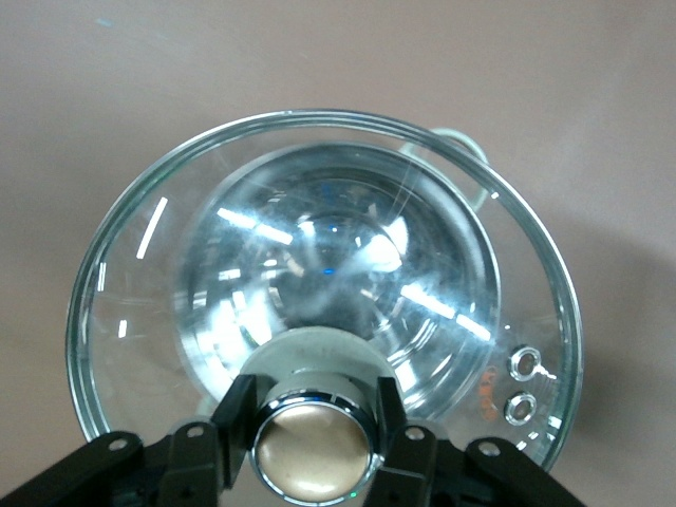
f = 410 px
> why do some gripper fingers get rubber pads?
Rubber pads add friction so the gripper can hold smooth objects without slipping.
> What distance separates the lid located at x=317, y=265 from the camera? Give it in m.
0.230m
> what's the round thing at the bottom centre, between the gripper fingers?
It's a round knob with a shiny metal rim.
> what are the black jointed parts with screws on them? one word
Gripper
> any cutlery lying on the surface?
No, there's no cutlery in view.
